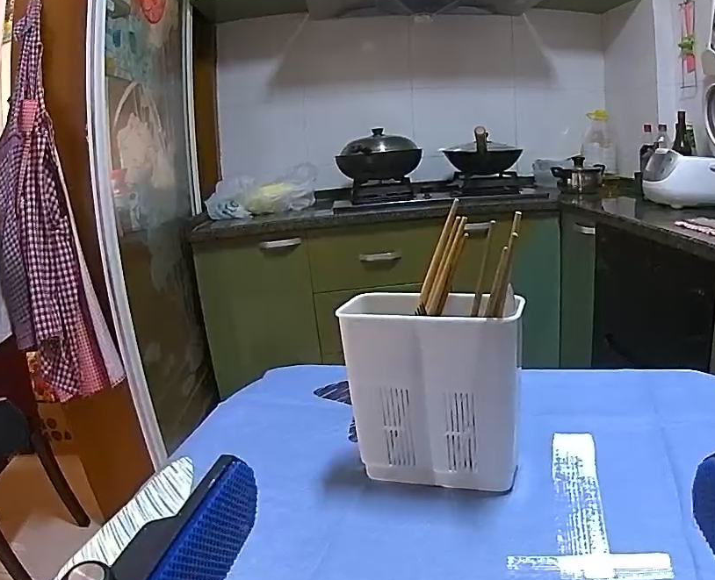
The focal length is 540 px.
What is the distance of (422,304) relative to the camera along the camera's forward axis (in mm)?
454

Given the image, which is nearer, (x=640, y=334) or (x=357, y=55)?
(x=640, y=334)

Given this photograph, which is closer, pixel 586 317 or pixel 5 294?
pixel 5 294

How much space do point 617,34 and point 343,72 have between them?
1212 mm

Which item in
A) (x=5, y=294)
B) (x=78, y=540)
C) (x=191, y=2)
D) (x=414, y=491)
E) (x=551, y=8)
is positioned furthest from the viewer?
(x=551, y=8)

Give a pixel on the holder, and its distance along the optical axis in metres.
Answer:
(433, 390), 0.414 metres

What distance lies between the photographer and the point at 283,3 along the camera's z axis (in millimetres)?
1942

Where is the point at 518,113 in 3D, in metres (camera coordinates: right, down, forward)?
(0.684, -0.787, 2.223)

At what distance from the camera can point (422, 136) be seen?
2245mm

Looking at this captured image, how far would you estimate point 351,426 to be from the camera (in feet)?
1.871

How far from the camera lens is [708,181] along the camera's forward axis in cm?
132.4

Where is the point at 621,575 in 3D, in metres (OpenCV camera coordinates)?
(0.173, 0.198, 0.301)

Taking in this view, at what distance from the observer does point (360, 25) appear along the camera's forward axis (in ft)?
6.980

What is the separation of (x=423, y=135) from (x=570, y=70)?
2.452 ft

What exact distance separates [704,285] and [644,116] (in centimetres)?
121.5

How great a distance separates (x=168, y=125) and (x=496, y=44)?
141.3 cm

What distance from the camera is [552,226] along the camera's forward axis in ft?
5.854

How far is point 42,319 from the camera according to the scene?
44.55 inches
